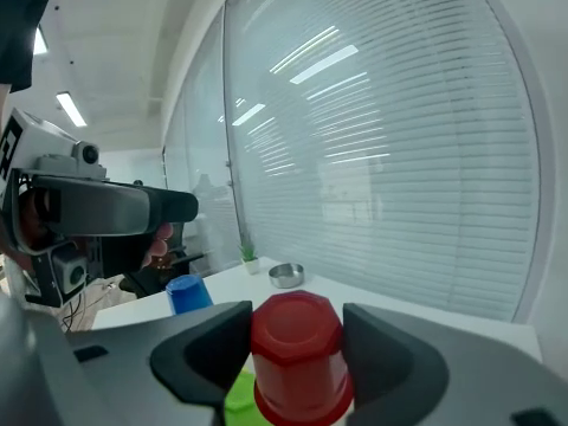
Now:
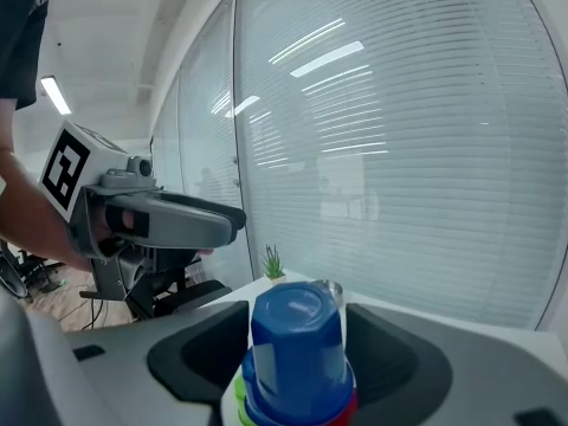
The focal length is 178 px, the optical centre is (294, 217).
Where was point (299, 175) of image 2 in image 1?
[276, 172]
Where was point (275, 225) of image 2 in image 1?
[261, 218]
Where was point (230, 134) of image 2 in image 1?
[225, 139]
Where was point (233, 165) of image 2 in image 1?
[227, 168]
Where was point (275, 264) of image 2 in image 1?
[250, 248]
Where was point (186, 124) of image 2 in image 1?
[191, 134]
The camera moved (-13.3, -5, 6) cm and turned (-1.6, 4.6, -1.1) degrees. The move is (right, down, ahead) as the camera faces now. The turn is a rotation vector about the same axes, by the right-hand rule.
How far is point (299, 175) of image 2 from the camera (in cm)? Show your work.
Same point in image 1: (276, 172)
Lens distortion: small
Without the rotation = (276, 172) rotated by (1.6, -4.6, 1.1) degrees = (262, 166)
Shift in x = 262 − 299 = -37 px
Pixels from centre = 262 − 294 = -32 px
Depth = (focal length × move right − pixels from centre × move ahead) / shift = (178 × (-13.3) − (-32) × 6) / (-37) = (-2367.4 − (-192)) / (-37) = -2175.4 / (-37) = 58.8 cm
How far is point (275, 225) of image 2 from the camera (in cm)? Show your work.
Same point in image 1: (261, 218)
Lens distortion: small
Without the rotation = (261, 218) rotated by (1.6, -4.6, 1.1) degrees = (246, 212)
Shift in x = 246 − 275 = -29 px
Pixels from centre = 246 − 294 = -48 px
Depth = (focal length × move right − pixels from centre × move ahead) / shift = (178 × (-13.3) − (-48) × 6) / (-29) = (-2367.4 − (-288)) / (-29) = -2079.4 / (-29) = 71.7 cm
